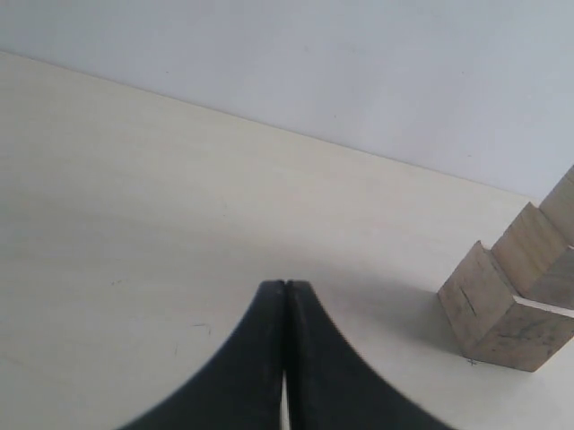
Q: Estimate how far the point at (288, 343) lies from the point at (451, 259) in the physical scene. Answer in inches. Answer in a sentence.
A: Taking depth into account, the point at (451, 259) and the point at (288, 343) are 19.4 inches apart.
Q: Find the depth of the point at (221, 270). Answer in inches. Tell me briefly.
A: The point at (221, 270) is at a depth of 15.7 inches.
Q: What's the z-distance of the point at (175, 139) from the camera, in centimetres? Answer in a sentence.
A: The distance between the lens and the point at (175, 139) is 55.5 centimetres.
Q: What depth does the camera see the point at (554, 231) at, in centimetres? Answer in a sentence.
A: The estimated depth of the point at (554, 231) from the camera is 36.4 centimetres.
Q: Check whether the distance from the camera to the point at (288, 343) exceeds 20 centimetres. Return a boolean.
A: False
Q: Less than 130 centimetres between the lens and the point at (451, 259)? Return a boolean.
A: True
